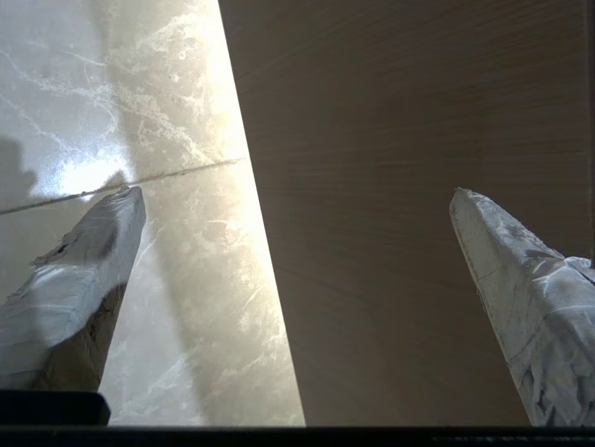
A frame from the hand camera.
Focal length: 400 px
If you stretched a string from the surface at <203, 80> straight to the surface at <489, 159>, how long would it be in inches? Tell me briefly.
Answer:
It's about 17.9 inches.
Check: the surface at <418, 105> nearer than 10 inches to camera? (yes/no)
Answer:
Yes
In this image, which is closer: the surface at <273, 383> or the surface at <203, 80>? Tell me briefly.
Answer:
Pretty sure it's the surface at <203, 80>.
